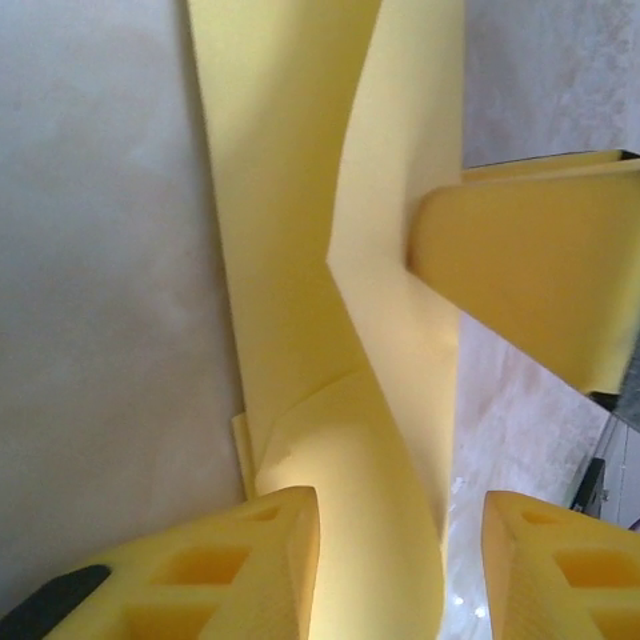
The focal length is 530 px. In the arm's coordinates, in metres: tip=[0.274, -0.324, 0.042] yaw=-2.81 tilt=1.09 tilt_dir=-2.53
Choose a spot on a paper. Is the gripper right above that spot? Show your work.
Paper: at (300, 200)
Spot straight below the gripper: (338, 496)
Offset right in the picture ≈ -0.005 m
Offset up in the picture ≈ 0.055 m
Picture right, in the arm's axes = (cos(yaw), sin(yaw)) = (cos(-2.81), sin(-2.81)) = (-0.946, -0.326)
Picture up, in the arm's axes = (-sin(yaw), cos(yaw)) = (0.326, -0.946)
Move = offset right × picture right + offset up × picture up = -0.005 × (-0.946, -0.326) + 0.055 × (0.326, -0.946) = (0.023, -0.050) m
Target = tip + move = (0.274, -0.324) + (0.023, -0.050) = (0.297, -0.374) m
Distance to move = √(0.023² + (-0.050)²) = 0.055 m
Lined up (within 0.02 m)? 0.055 ≥ 0.02, so no
